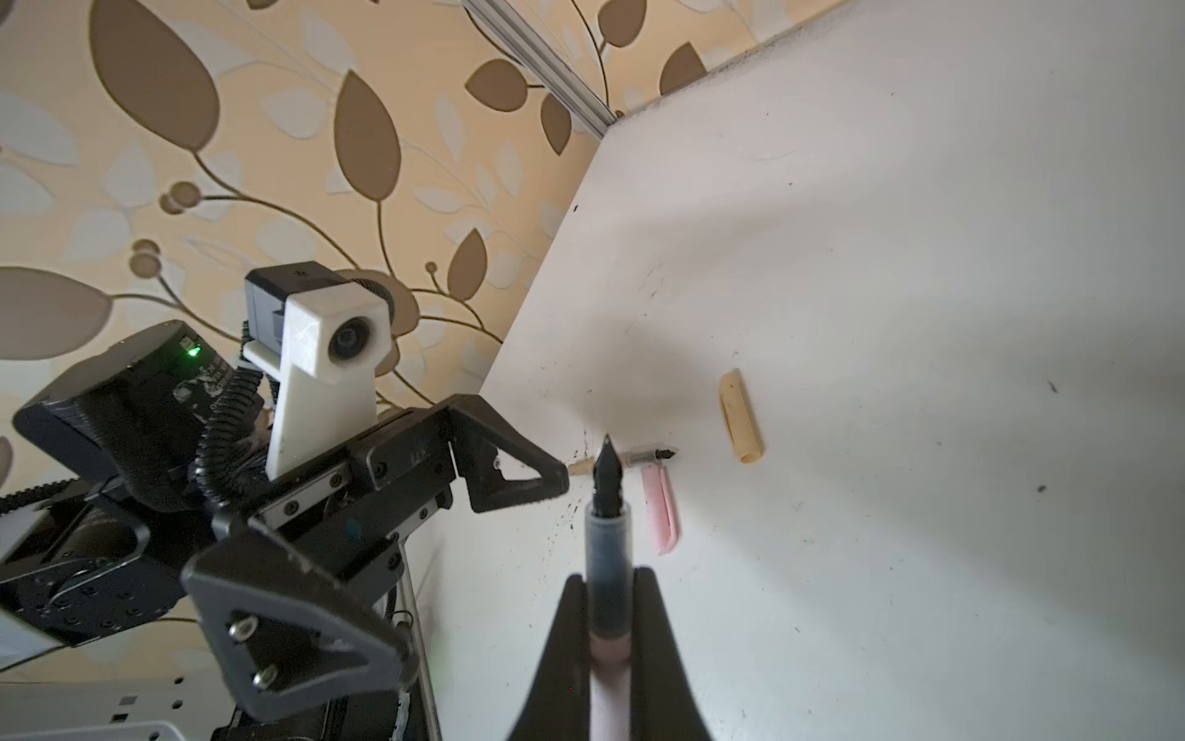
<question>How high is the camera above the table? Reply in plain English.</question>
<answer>The camera is at 22.8 cm.</answer>
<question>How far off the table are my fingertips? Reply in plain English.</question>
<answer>The drop is 15.6 cm.</answer>
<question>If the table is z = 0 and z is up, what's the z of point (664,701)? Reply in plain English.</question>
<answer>Its height is 17.0 cm.</answer>
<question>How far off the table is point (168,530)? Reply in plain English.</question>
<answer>It's 24.2 cm up.</answer>
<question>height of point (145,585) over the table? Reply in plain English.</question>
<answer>Its height is 23.9 cm.</answer>
